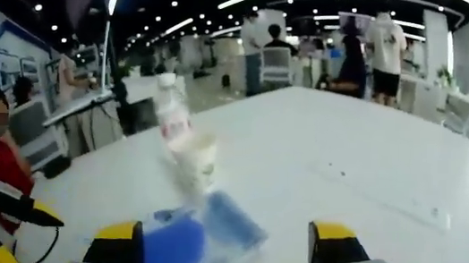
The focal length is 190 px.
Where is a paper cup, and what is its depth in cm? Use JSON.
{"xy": [193, 149], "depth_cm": 25.6}
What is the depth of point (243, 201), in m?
0.26
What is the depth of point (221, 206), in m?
0.21
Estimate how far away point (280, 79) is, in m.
2.69
